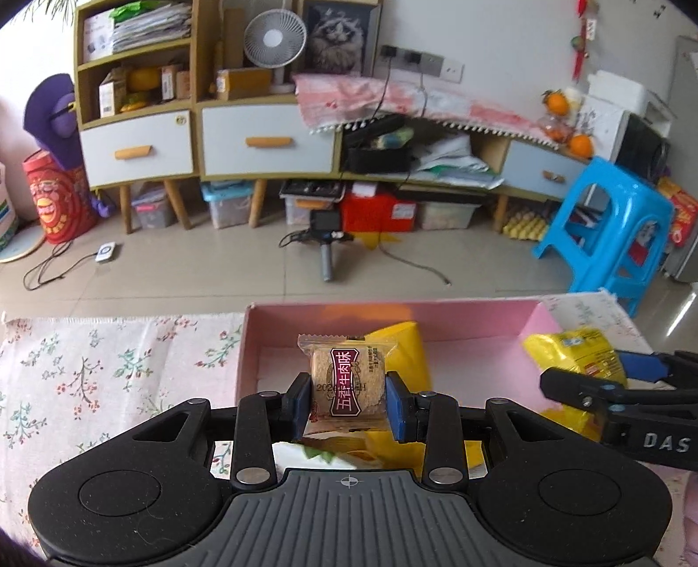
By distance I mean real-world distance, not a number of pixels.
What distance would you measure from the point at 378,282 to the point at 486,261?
1.319 feet

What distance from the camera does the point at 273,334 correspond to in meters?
0.232

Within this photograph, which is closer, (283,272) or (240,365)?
(240,365)

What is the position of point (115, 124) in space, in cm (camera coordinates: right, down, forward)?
(-64.2, -45.0, 65.6)

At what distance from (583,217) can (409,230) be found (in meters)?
0.773

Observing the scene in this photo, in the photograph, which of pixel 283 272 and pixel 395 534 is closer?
pixel 395 534

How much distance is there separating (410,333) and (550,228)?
108.0 centimetres

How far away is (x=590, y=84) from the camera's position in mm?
923

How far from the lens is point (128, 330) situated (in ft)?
0.795

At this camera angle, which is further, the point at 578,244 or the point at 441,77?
the point at 578,244

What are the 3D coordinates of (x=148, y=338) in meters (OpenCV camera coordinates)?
(-0.170, 0.045, 0.240)

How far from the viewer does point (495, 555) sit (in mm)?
35

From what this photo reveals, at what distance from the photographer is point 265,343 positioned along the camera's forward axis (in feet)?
0.766

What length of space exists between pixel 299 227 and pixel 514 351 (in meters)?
0.828

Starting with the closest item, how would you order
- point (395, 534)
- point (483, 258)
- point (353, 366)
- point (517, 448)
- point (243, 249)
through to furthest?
1. point (395, 534)
2. point (517, 448)
3. point (353, 366)
4. point (243, 249)
5. point (483, 258)

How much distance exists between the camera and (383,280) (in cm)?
87.1

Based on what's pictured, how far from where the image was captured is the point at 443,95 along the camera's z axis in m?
0.854

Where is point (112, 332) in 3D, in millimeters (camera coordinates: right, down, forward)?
(-212, 41, 237)

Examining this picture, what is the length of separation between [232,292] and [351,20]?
3.019ft

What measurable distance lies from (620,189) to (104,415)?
3.890 ft

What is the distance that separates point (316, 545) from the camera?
0.133 feet

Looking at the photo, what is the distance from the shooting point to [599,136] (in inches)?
36.72

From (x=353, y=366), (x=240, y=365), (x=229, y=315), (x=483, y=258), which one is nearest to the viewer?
(x=353, y=366)
